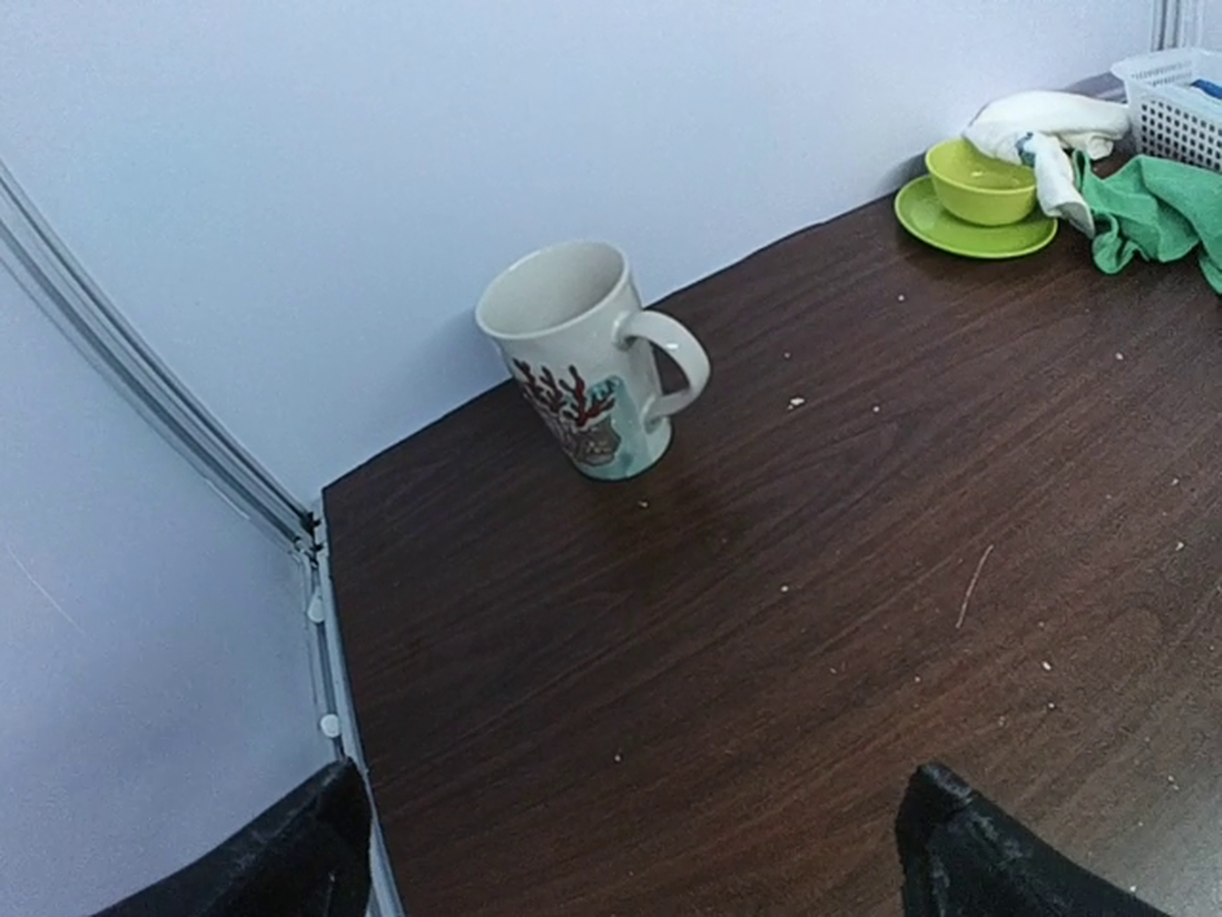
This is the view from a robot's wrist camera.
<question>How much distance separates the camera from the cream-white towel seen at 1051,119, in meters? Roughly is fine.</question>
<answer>around 0.50 meters</answer>
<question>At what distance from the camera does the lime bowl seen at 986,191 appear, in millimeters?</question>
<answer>around 434 millimeters</answer>
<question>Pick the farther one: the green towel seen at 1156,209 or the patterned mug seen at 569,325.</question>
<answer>the green towel</answer>
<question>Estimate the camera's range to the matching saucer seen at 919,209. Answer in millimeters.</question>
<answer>around 507 millimeters</answer>
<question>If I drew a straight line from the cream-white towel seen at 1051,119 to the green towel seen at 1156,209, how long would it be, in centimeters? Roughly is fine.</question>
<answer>around 16 centimeters</answer>
